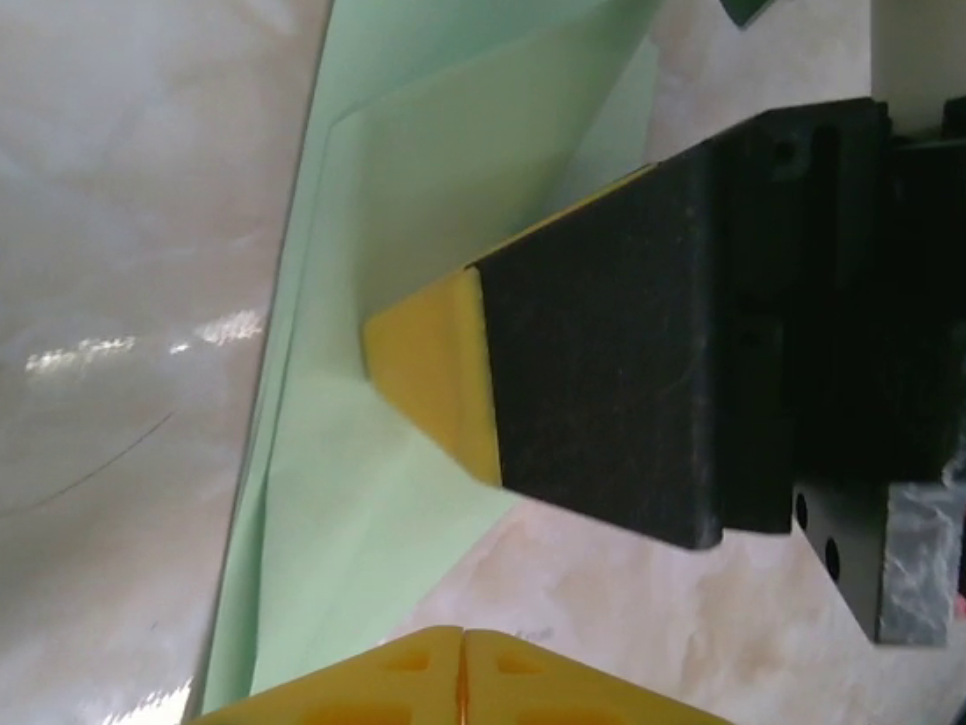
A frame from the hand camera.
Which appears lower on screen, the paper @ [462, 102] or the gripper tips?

the gripper tips

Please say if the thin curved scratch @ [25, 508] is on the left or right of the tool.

left

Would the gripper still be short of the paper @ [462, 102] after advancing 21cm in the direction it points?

no

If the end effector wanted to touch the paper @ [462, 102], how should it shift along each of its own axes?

left: 0.1cm, up: 6.6cm, forward: 9.0cm

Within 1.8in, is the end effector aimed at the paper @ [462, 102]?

no

